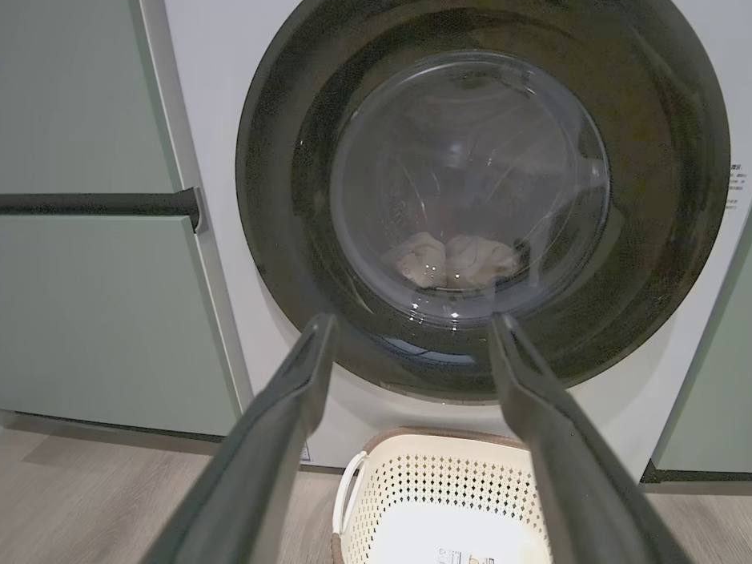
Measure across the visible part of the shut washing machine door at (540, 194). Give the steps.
Actual size ≈ 45.2 cm
Opposite edges: (238, 194), (725, 194)
Size in the image = 725 - 238 = 487 px
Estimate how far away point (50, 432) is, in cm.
76.9
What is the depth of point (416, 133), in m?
0.403
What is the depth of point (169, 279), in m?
0.503
